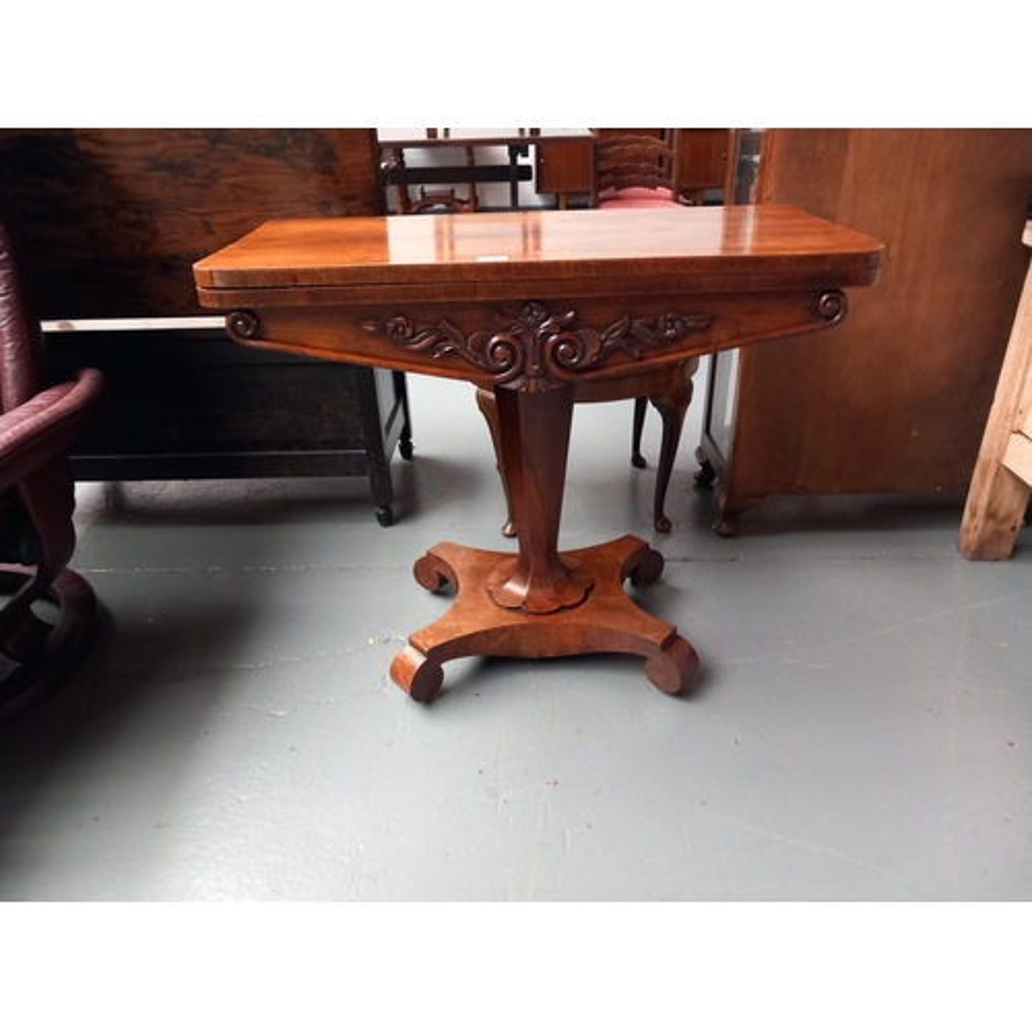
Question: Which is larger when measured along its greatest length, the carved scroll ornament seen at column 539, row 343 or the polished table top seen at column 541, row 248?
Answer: The polished table top

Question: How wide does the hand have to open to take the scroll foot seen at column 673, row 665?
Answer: 0.06 m

